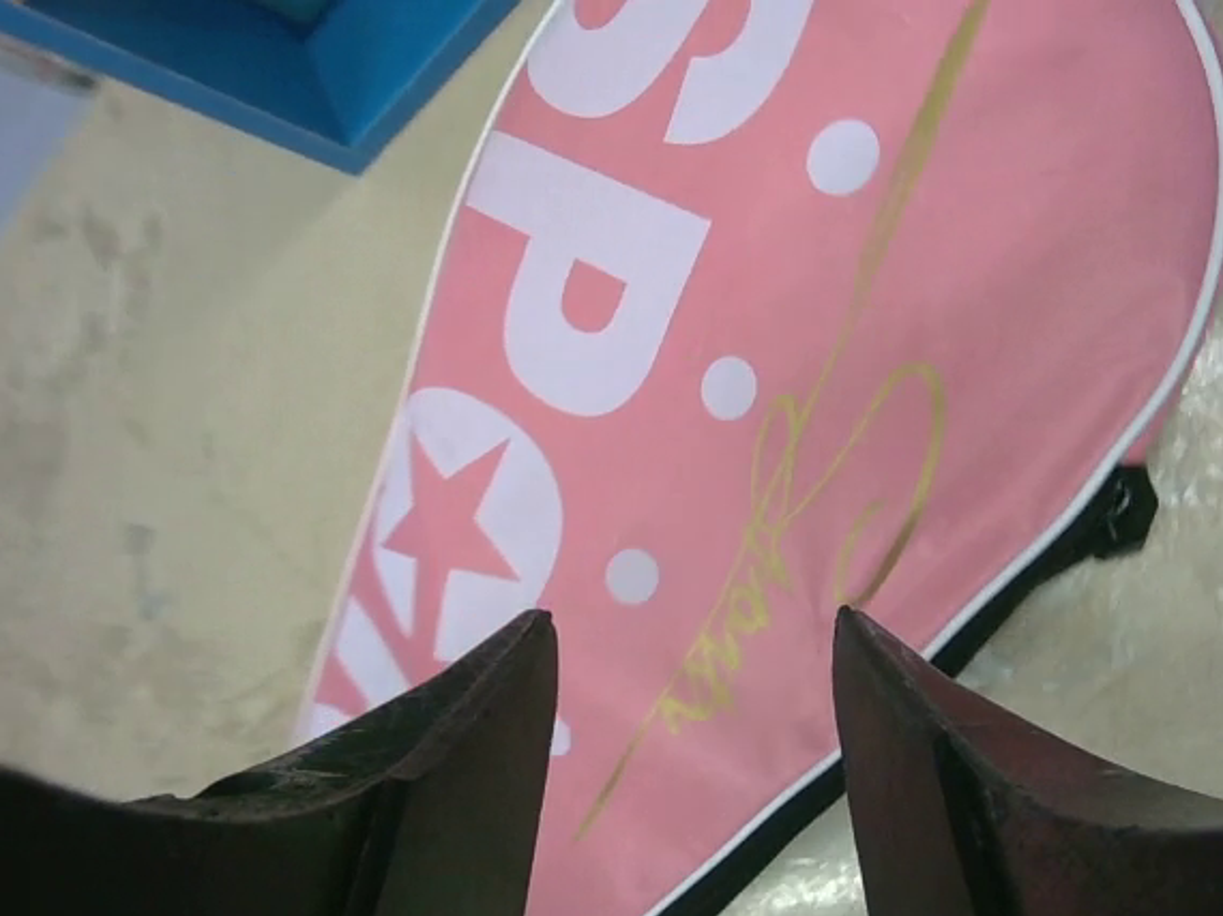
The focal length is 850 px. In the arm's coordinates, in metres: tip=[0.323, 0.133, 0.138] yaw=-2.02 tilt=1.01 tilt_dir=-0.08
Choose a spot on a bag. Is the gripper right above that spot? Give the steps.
Bag: pixel (822, 294)
Going straight down, the gripper lands at: (895, 599)
Error right in the picture: about -0.009 m
Error up in the picture: about 0.086 m
Picture right, in the arm's axes = (cos(yaw), sin(yaw)) = (cos(-2.02), sin(-2.02)) = (-0.434, -0.901)
Picture up, in the arm's axes = (-sin(yaw), cos(yaw)) = (0.901, -0.434)
Move = error right * picture right + error up * picture up = -0.009 * (-0.434, -0.901) + 0.086 * (0.901, -0.434) = (0.081, -0.029) m
Goal = tip + move = (0.323, 0.133) + (0.081, -0.029) = (0.404, 0.104) m
Distance to move = sqrt(0.081^2 + (-0.029)^2) = 0.086 m
Lined up (within 0.02 m)? 0.086 >= 0.02, so no
